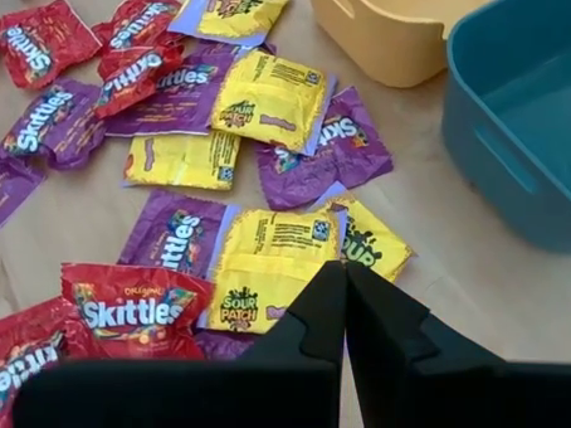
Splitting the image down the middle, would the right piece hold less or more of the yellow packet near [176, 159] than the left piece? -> Less
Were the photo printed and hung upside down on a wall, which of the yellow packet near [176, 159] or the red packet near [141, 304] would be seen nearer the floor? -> The yellow packet
